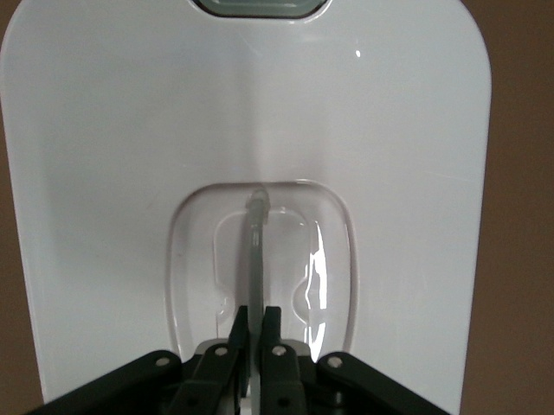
Say the depth of pixel (125, 30). In mm, please.
Around 154mm.
Need depth of the lid at pixel (129, 155) from the camera. In mm, please.
Around 170mm.
What's the distance from my viewpoint to pixel (50, 360)? In mm, please.
Around 186mm.
For this photo, is pixel (128, 33) or pixel (160, 347) closer to the camera?
Pixel (128, 33).
At what distance from the camera does pixel (408, 354) appear? In mm, please.
Around 203mm.
How far is pixel (49, 111) from where the picture was taken? In mm, please.
Around 159mm.
Say how far pixel (49, 111) is from the lid at pixel (129, 155). In mm, please.
Around 40mm.
Find the distance between pixel (45, 176) and the camera. In mm, please.
Around 166mm.
